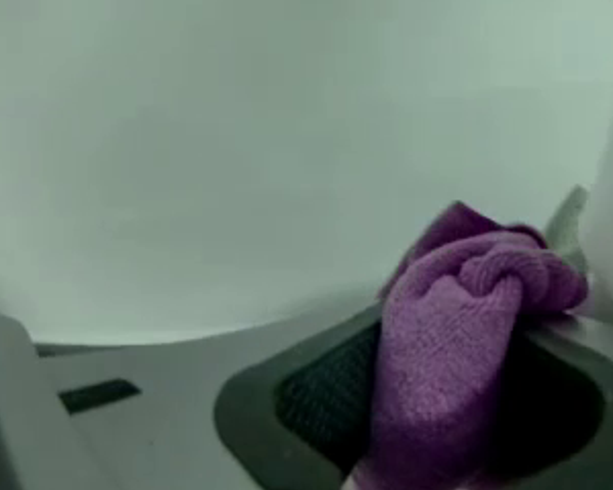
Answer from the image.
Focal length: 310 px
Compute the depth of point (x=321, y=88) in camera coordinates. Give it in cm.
27.3 cm

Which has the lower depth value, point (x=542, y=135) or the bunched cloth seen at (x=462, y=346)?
The bunched cloth seen at (x=462, y=346)

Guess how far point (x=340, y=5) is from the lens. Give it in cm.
22.0 cm

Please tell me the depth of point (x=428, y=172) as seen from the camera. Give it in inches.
13.0 in

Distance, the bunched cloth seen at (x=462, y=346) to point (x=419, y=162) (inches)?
11.1 in

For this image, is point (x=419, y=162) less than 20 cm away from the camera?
No

